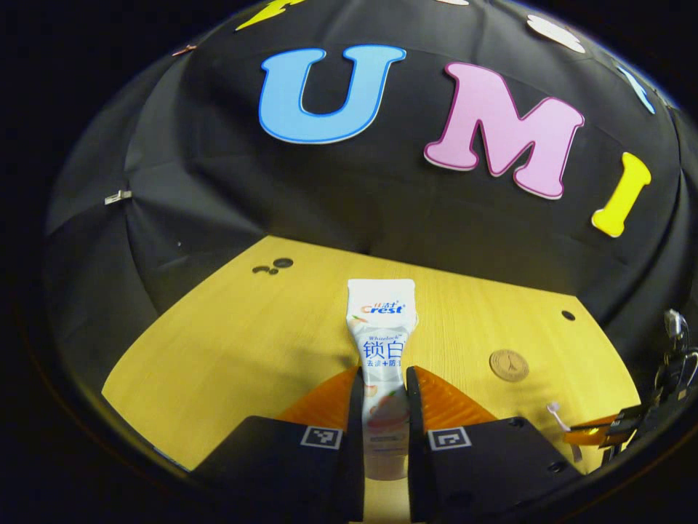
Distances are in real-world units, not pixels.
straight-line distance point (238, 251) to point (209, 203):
20.4 centimeters
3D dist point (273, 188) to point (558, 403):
84.5 centimeters
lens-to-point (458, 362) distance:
33.9 centimeters
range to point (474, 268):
57.3 centimeters
